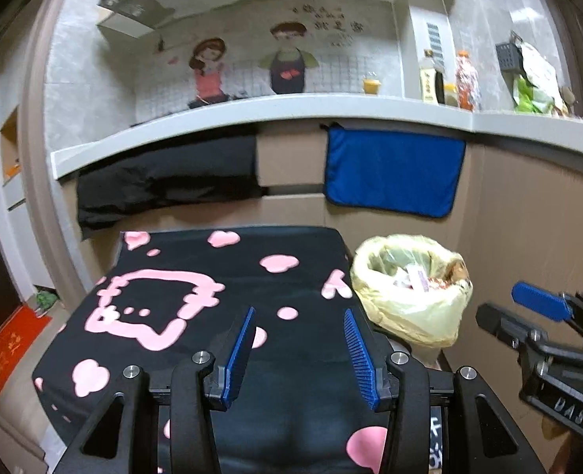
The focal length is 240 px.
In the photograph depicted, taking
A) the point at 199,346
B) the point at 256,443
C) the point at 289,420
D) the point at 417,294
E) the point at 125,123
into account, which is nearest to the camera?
the point at 256,443

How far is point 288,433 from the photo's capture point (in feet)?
0.605

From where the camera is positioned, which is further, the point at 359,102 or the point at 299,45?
the point at 299,45

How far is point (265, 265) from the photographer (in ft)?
1.582

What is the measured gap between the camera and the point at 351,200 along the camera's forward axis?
0.568 meters

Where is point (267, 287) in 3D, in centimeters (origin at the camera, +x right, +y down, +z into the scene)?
(-4.3, 8.7, 41.6)

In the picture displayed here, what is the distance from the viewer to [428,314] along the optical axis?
1.061 feet

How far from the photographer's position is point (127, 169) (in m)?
0.540

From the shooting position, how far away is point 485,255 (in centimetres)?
47.4

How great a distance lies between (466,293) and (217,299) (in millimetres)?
442

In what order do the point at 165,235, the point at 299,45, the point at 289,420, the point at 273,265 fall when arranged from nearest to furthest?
the point at 289,420 < the point at 273,265 < the point at 165,235 < the point at 299,45

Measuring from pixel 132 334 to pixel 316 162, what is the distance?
0.517 metres

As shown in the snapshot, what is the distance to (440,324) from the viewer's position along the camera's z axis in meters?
0.326

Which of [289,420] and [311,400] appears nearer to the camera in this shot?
[289,420]

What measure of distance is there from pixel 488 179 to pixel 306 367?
0.580 meters

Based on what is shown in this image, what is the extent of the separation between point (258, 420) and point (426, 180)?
605mm

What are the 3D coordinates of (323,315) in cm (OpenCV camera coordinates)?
(4.6, 11.5, 34.4)

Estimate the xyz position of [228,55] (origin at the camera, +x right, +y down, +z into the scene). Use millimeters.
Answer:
(-302, -858, 886)

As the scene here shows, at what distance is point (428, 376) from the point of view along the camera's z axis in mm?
62

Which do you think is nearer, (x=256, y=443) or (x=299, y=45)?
(x=256, y=443)

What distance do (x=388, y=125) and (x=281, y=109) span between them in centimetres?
25.0

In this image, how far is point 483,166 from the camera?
44.8 centimetres
